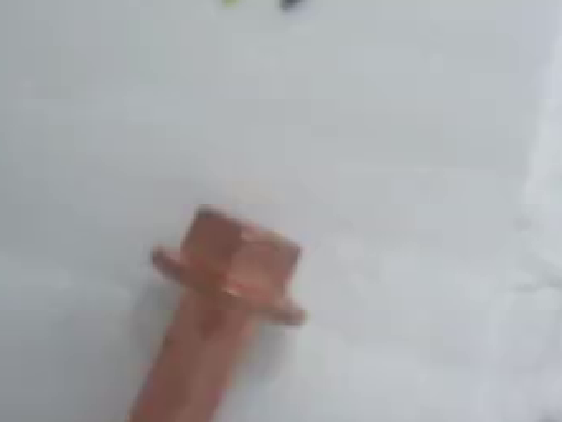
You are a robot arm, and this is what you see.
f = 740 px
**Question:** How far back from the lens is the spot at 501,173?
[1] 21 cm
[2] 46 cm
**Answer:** [1]

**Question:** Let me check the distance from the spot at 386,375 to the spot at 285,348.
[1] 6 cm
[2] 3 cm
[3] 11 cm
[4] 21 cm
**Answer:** [2]

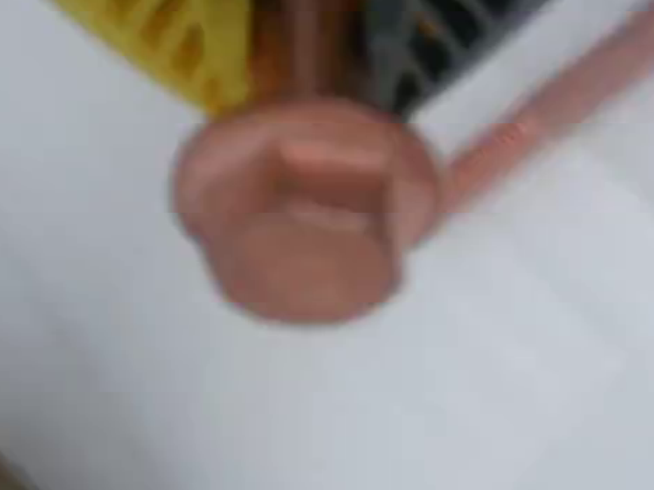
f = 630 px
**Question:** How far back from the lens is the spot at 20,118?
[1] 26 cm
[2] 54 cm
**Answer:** [1]

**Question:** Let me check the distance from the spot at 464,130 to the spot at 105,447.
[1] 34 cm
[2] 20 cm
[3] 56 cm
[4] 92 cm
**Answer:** [2]

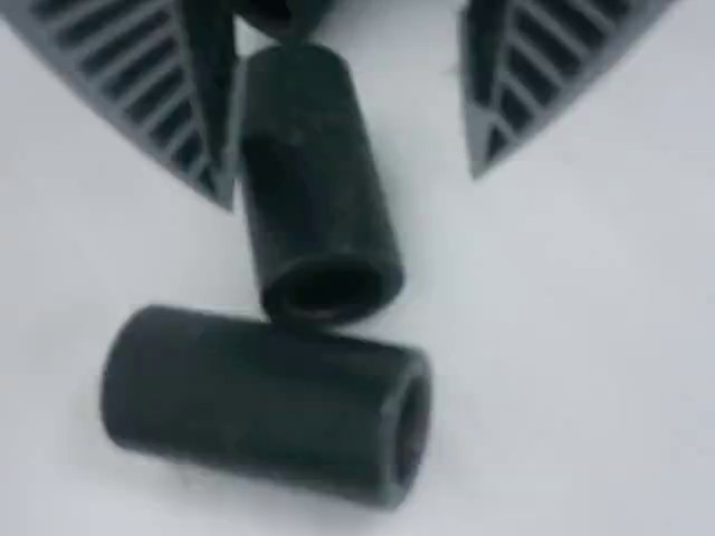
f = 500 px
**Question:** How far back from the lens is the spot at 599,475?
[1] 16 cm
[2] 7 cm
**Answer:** [1]

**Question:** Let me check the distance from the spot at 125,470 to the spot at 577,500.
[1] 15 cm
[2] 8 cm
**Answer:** [1]

